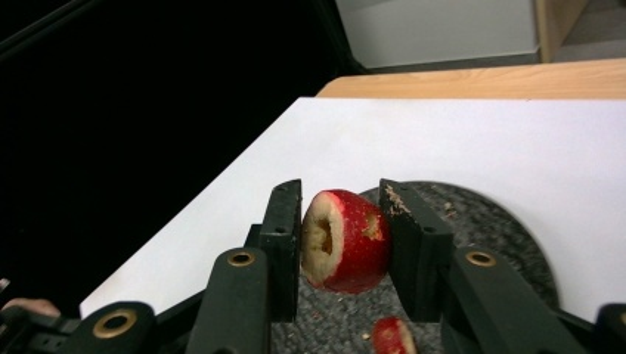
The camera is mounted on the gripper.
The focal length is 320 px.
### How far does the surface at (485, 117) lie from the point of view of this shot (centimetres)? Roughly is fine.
34 centimetres

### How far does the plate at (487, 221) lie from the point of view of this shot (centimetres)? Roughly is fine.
24 centimetres

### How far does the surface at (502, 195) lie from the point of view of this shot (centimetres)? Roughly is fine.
27 centimetres

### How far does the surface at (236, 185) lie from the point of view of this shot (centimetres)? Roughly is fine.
51 centimetres

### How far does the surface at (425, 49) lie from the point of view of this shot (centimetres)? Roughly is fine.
109 centimetres

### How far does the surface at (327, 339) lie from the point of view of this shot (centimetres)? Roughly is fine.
24 centimetres

